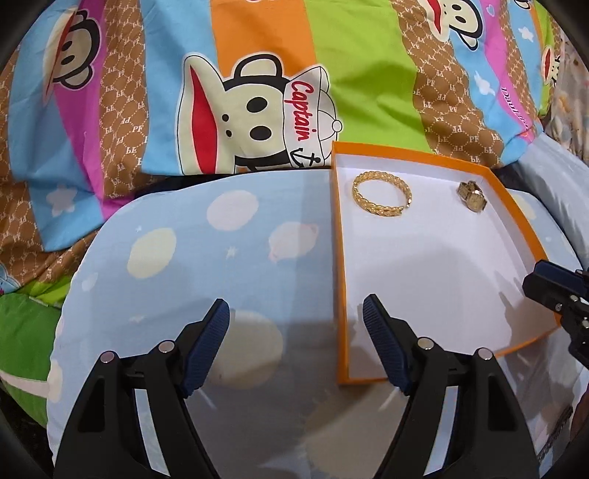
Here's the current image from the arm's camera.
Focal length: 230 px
Prompt: Point [400, 251] closer than 0.3 m to the lens?
a: No b: Yes
Response: b: Yes

Prompt: Point [332, 373] closer than 0.23 m to the lens?
a: Yes b: No
Response: a: Yes

Prompt: Point [205, 90] closer than 0.5 m to the lens?
a: Yes b: No
Response: a: Yes

Prompt: Point [260, 342] closer than 0.05 m to the lens?
a: No b: Yes
Response: a: No

Prompt: Point [339, 66] closer than 0.5 m to the lens?
a: No b: Yes
Response: b: Yes

Prompt: Point [217, 144] closer than 0.4 m to the lens?
a: Yes b: No
Response: a: Yes

Prompt: dist point [400, 251] to point [339, 66]?
a: 0.055 m b: 0.243 m c: 0.116 m d: 0.509 m
Response: b: 0.243 m

